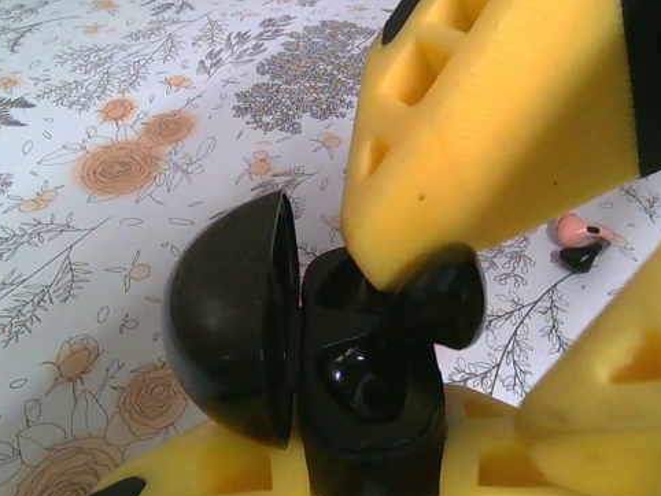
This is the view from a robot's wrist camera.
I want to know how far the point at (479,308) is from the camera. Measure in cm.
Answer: roughly 7.5cm
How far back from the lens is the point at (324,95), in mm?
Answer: roughly 355mm
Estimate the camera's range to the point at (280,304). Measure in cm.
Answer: roughly 7.6cm
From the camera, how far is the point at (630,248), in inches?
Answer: roughly 10.7in
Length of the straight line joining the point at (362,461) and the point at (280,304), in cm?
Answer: roughly 2.4cm
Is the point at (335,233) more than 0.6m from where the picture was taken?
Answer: nope
